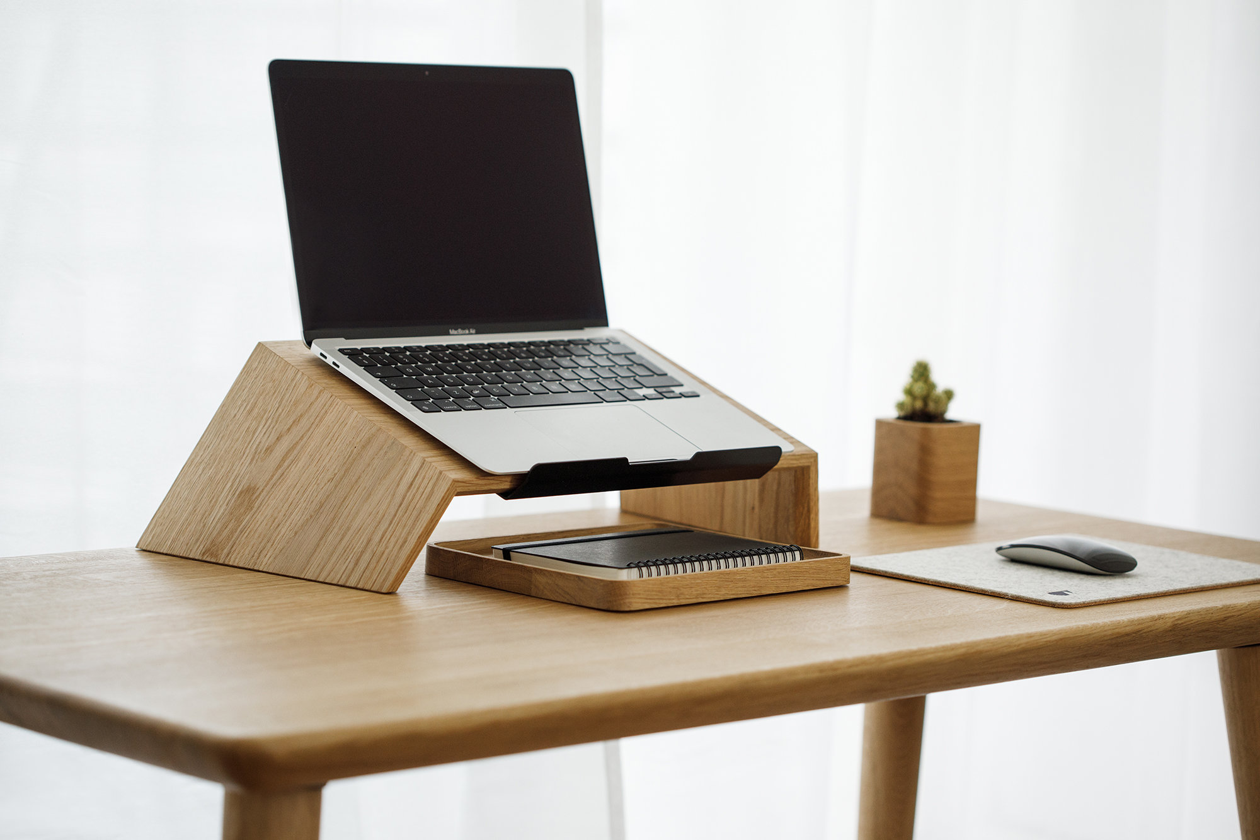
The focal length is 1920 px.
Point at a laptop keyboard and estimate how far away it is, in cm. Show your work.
Position in the image: (516, 373)
Edge pixels: (340, 351), (698, 394)
Size in pixels = √((698 - 340)² + (394 - 351)²) = 361 px
Physical size ≈ 25.8 cm
Distance from the camera = focal length × physical size / size in pixels = 1920 × 25.8 / 361 = 137.2 cm
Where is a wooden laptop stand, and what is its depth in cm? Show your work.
Position in the image: (384, 483)
Edge pixels: (177, 478), (813, 503)
Size in pixels = √((813 - 177)² + (503 - 478)²) = 636 px
Physical size ≈ 43.1 cm
Distance from the camera = focal length × physical size / size in pixels = 1920 × 43.1 / 636 = 130.1 cm
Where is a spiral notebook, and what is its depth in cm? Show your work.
Position in the image: (647, 554)
Edge pixels: (494, 554), (801, 551)
Size in pixels = √((801 - 494)² + (554 - 551)²) = 307 px
Physical size ≈ 20.8 cm
Distance from the camera = focal length × physical size / size in pixels = 1920 × 20.8 / 307 = 130.1 cm
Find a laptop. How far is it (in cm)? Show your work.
Position in the image: (477, 271)
Edge pixels: (277, 60), (674, 479)
Size in pixels = √((674 - 277)² + (479 - 60)²) = 577 px
Physical size ≈ 42.2 cm
Distance from the camera = focal length × physical size / size in pixels = 1920 × 42.2 / 577 = 140.4 cm
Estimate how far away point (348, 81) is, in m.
1.41
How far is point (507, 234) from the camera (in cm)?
146.4
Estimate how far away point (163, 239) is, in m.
1.86
